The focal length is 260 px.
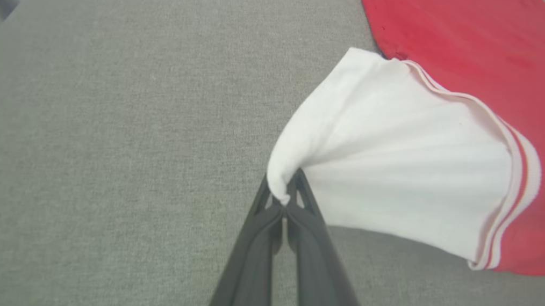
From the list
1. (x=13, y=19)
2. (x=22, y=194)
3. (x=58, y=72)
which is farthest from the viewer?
(x=13, y=19)

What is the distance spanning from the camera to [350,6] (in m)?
0.312

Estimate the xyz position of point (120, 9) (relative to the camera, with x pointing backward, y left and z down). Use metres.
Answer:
(-0.303, 0.169, -0.160)

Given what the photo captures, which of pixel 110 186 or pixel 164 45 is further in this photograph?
pixel 164 45

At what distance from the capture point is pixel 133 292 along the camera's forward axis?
166mm

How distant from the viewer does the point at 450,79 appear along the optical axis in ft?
0.799

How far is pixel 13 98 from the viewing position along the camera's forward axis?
0.779 ft

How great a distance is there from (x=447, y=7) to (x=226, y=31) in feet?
0.911

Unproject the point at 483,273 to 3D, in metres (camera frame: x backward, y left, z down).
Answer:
(-0.170, -0.150, 0.086)

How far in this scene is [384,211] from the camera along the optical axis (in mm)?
144

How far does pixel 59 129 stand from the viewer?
0.218m

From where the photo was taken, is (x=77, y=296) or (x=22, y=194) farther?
(x=22, y=194)

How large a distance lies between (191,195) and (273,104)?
99 mm

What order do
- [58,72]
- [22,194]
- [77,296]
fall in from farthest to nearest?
[58,72], [22,194], [77,296]

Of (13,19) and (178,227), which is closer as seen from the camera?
(178,227)

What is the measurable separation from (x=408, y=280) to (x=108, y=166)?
22.8 cm

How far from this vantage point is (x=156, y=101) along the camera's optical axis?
0.230 m

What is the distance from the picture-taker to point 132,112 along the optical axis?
224 millimetres

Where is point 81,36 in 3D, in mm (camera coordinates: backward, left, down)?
(-279, 195, -120)

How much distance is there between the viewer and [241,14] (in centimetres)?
29.6

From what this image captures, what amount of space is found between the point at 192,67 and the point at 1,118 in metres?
0.162

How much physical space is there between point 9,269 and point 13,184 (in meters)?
0.061

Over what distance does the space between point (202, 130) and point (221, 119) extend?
1.7 centimetres
